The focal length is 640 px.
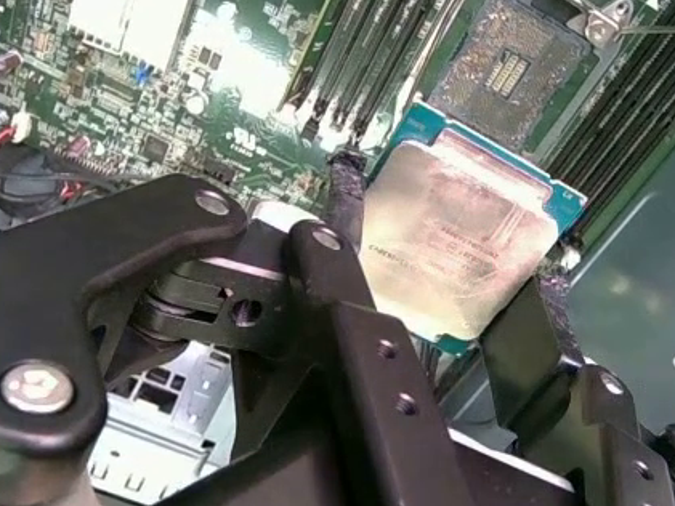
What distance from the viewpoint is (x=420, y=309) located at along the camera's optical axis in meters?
0.149

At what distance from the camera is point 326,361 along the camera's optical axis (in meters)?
0.084

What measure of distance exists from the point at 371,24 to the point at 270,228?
190 mm

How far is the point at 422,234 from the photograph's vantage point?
0.458 feet

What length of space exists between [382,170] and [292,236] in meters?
0.031

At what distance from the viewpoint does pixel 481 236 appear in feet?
0.455

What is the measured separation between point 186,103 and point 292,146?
5.3 cm

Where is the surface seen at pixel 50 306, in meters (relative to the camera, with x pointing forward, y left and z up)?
(0.073, 0.032, -0.006)

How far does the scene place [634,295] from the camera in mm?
280

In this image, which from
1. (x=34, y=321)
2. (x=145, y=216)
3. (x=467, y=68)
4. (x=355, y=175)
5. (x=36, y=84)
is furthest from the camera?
(x=36, y=84)

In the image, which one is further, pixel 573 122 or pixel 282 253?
pixel 573 122

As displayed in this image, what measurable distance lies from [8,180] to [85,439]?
310 mm

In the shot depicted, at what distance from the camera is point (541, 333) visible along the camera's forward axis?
132mm

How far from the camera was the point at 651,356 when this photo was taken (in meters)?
0.249

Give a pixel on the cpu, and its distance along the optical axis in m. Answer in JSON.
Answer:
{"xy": [462, 245], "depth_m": 0.140}

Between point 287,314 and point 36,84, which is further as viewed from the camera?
point 36,84

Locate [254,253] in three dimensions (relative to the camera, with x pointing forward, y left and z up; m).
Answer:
(0.108, 0.014, 0.000)

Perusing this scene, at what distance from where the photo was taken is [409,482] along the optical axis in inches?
2.56
